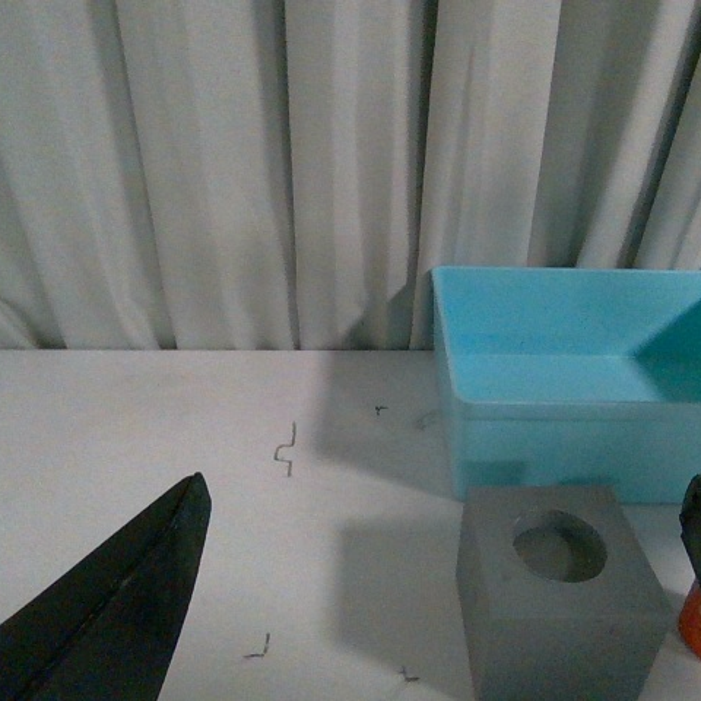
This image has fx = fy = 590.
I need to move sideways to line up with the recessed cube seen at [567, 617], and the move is 81 mm to the right.
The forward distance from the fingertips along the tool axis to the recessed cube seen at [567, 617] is 101 mm.
